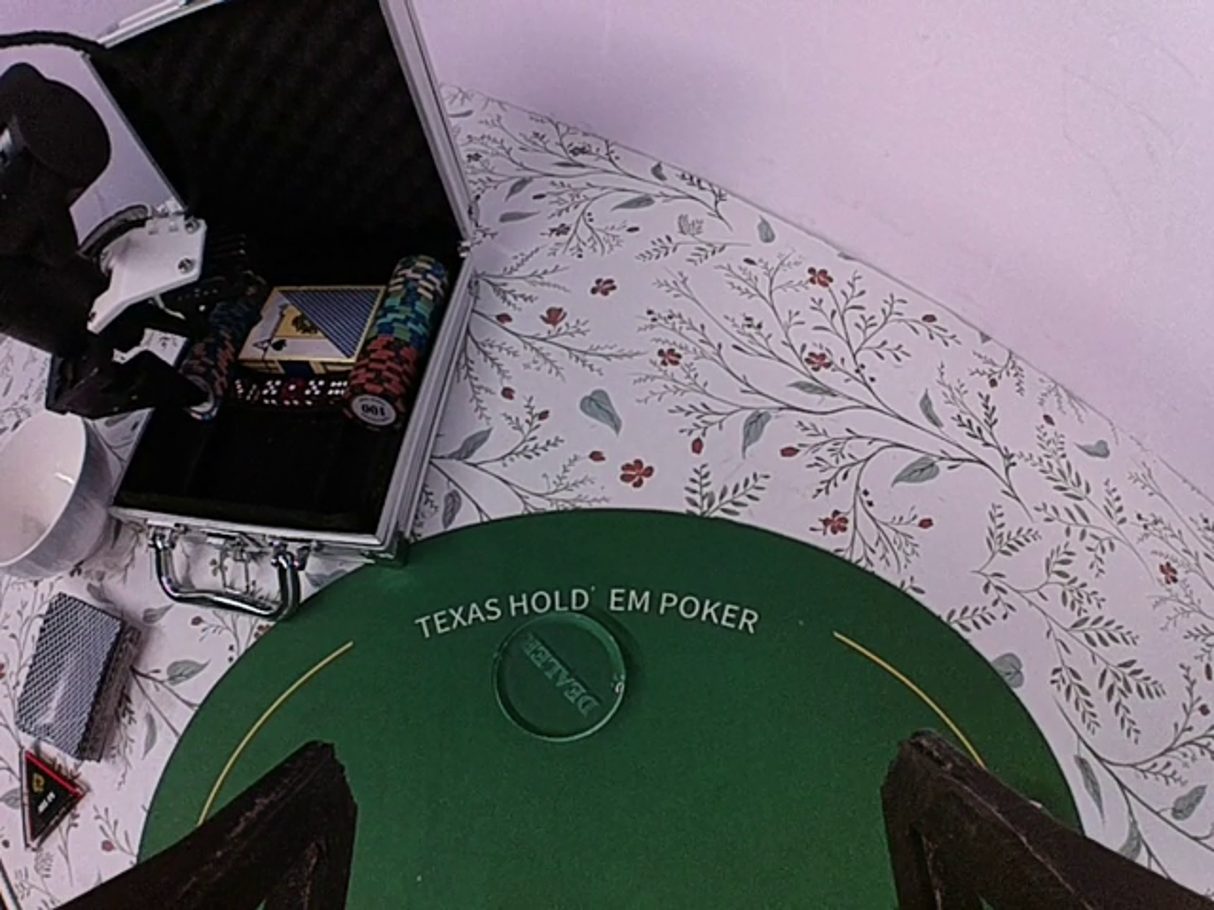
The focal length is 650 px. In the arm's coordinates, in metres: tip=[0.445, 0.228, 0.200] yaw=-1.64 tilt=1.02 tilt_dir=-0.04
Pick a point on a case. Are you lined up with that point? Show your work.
Case: pixel (289, 118)
Spot straight below the gripper: (641, 809)
Gap right in the image ≈ -0.186 m
Gap up in the image ≈ 0.327 m
Image right, in the arm's axes = (cos(yaw), sin(yaw)) = (cos(-1.64), sin(-1.64)) = (-0.069, -0.998)
Image up, in the arm's axes = (-sin(yaw), cos(yaw)) = (0.998, -0.069)
Move = gap right × image right + gap up × image up = -0.186 × (-0.069, -0.998) + 0.327 × (0.998, -0.069) = (0.339, 0.163) m
New position = tip + move = (0.445, 0.228) + (0.339, 0.163) = (0.784, 0.391) m
Length of the move = √(0.339² + 0.163²) = 0.376 m
Lined up (within 0.02 m)? 0.376 ≥ 0.02, so no
